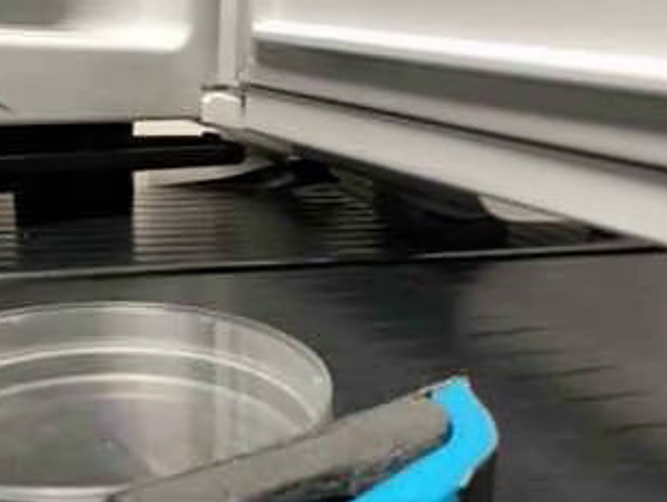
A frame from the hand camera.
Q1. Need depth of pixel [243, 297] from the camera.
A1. around 0.339m

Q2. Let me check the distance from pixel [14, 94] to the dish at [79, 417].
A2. around 0.241m

